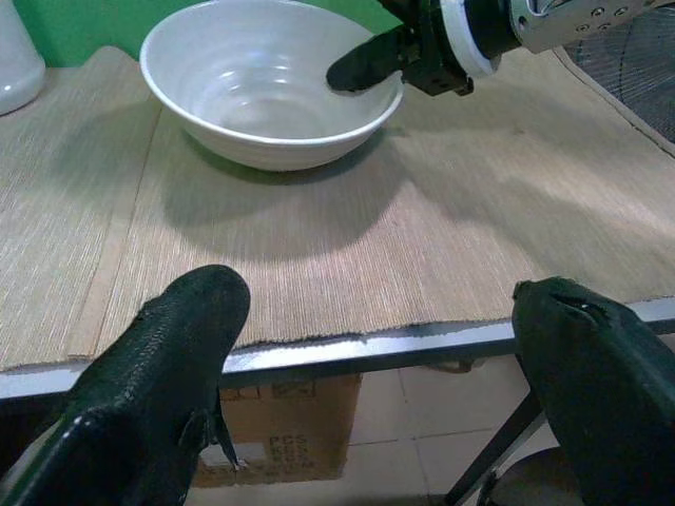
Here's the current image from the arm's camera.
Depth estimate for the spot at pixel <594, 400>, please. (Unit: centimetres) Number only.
7.1
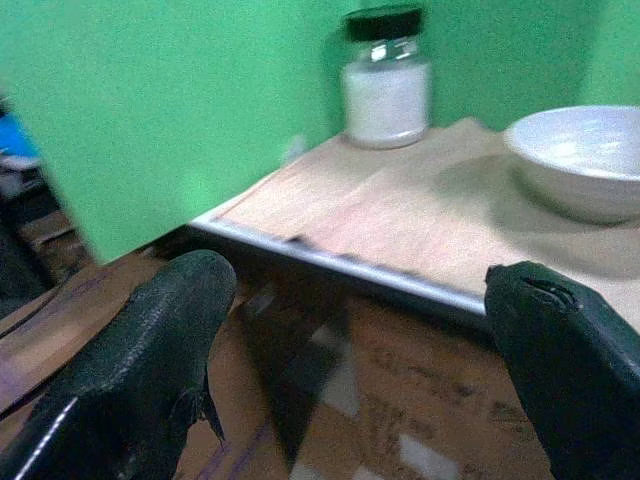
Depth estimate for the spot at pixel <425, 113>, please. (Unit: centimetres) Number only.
54.9
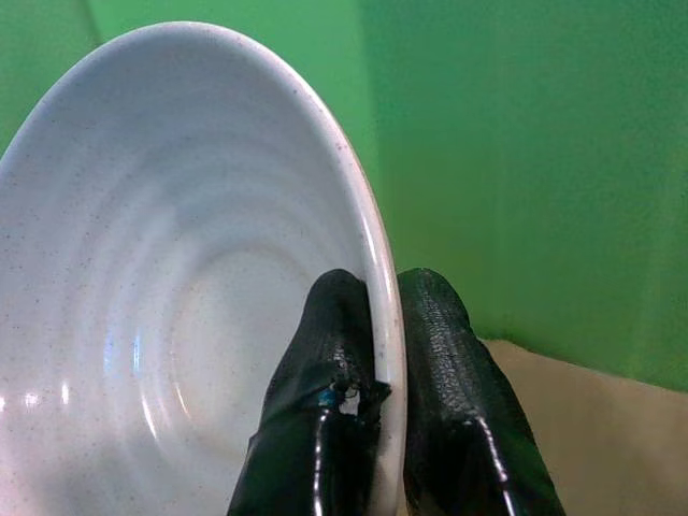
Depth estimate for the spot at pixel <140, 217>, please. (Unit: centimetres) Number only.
14.8
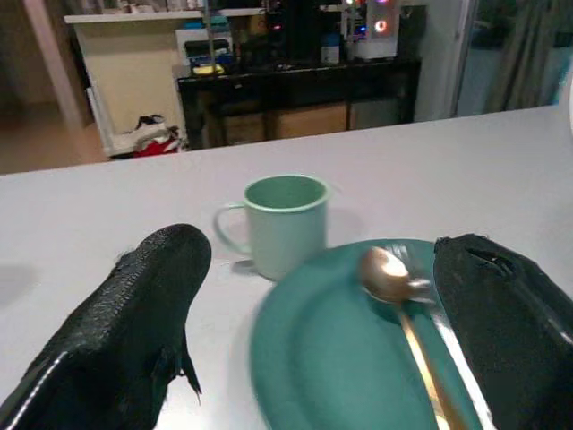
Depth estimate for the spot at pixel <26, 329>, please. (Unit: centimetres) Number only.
31.2
